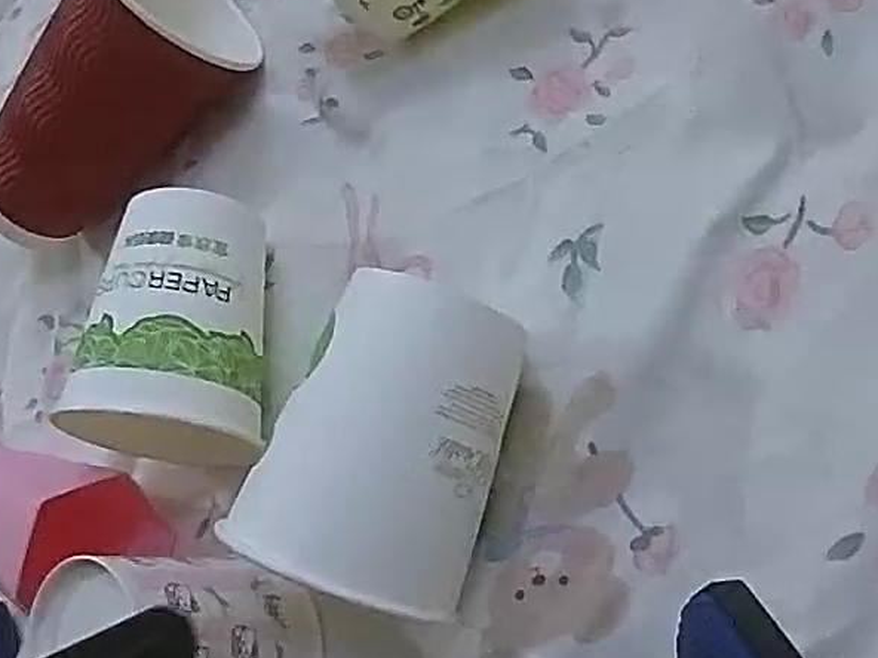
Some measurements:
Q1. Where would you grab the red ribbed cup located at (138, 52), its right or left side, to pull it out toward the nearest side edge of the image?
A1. Left

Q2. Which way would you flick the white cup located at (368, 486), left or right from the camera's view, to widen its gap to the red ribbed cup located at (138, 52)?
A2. Right

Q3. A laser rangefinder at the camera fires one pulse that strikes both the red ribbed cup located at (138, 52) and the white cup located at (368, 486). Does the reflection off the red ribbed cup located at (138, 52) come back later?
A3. Yes

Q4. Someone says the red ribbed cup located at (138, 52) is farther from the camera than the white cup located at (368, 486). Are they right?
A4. Yes

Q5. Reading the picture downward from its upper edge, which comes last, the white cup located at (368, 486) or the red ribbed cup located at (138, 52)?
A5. The white cup

